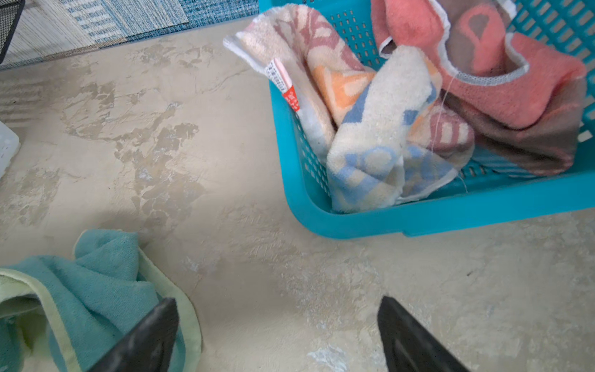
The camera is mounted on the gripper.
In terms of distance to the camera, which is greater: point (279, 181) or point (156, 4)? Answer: point (156, 4)
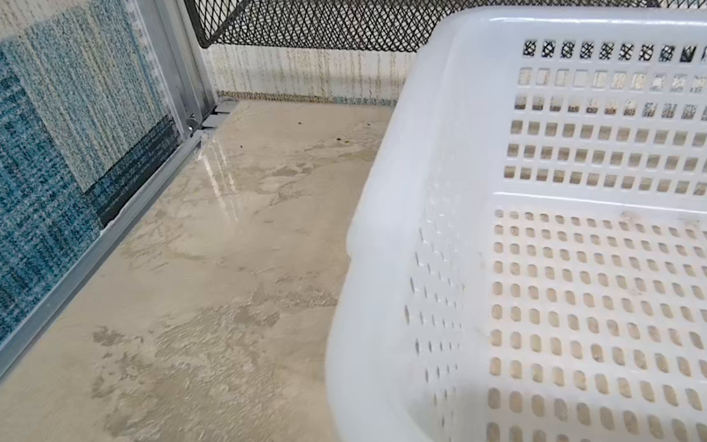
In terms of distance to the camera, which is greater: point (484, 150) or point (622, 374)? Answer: point (484, 150)
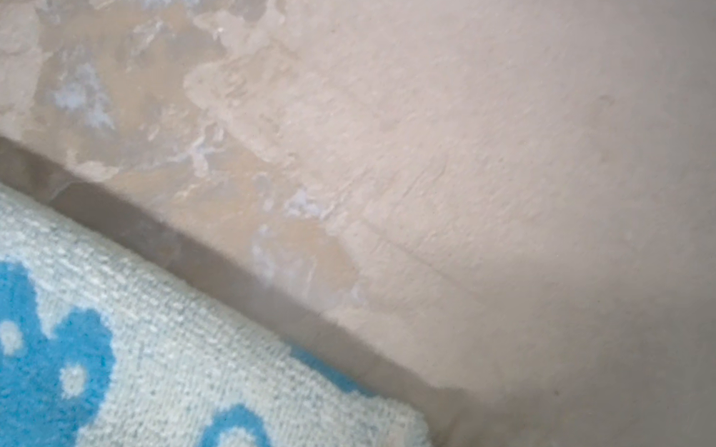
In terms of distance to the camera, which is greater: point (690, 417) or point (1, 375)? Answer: point (1, 375)
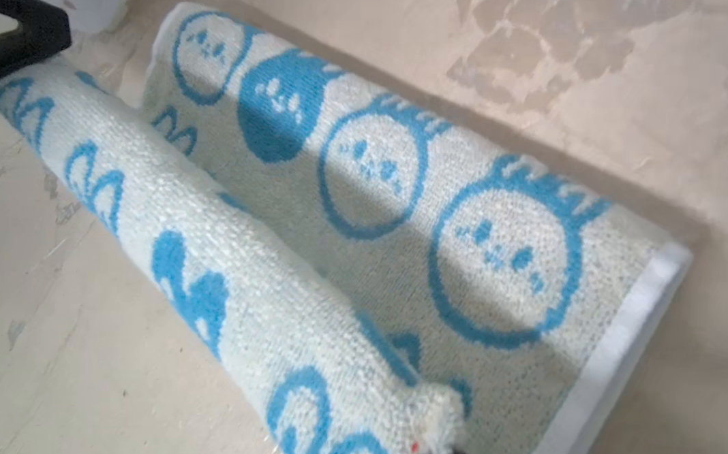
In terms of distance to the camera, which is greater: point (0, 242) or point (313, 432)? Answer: point (0, 242)
